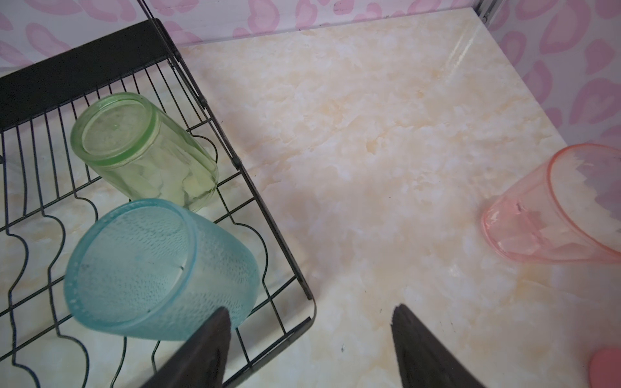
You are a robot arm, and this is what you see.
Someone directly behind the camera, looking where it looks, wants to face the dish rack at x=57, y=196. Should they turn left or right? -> left
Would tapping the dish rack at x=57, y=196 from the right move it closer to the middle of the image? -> no
